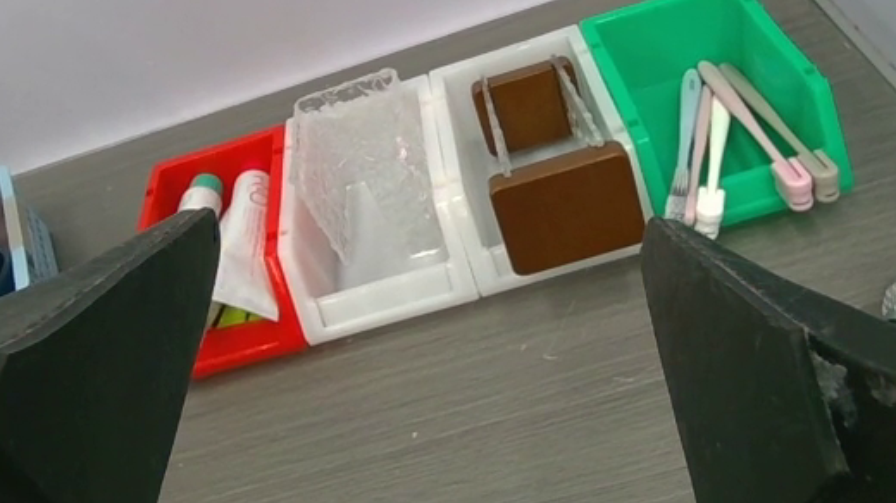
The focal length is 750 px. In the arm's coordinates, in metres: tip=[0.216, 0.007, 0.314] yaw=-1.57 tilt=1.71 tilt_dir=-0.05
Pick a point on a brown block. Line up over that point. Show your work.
Brown block: at (569, 209)
Going straight down, the gripper lands: below the image
Gap right in the image: about 0.011 m
Gap up in the image: about 0.183 m
Image right, in the arm's axes = (cos(yaw), sin(yaw)) = (cos(-1.57), sin(-1.57)) = (0.001, -1.000)
Image up, in the arm's axes = (-sin(yaw), cos(yaw)) = (1.000, 0.001)
Move = gap right * image right + gap up * image up = 0.011 * (0.001, -1.000) + 0.183 * (1.000, 0.001) = (0.183, -0.011) m
Target = tip + move = (0.216, 0.007) + (0.183, -0.011) = (0.399, -0.004) m
Distance to move = sqrt(0.183^2 + (-0.011)^2) = 0.183 m
Lined up already (within 0.02 m)? 0.183 >= 0.02, so no
